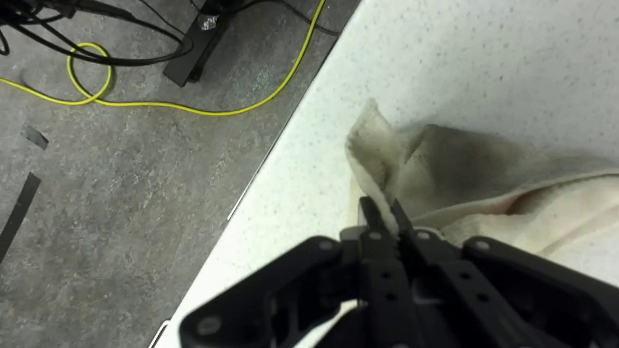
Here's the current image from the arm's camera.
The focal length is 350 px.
Would you say the spot at column 54, row 44 sits under 18 inches away from the camera? Return a boolean.
Answer: False
Let me know the depth of the towel @ column 454, row 165. In inches, please. Leave out the unit.
Answer: 9.0
Please tell me the depth of the spot at column 348, row 126 as seen from the camera. In inches, please. Leave out the unit.
Answer: 9.3
what is distance of the spot at column 335, row 75 to the camera
In inches, please. Leave out the unit.
Answer: 9.0
At what distance from the camera does the spot at column 522, row 225 appear? In inches, please. Leave out the unit.
Answer: 8.1
What's the distance from my viewpoint to the spot at column 602, row 159? In inches, please. Leave out the unit.
Answer: 8.6
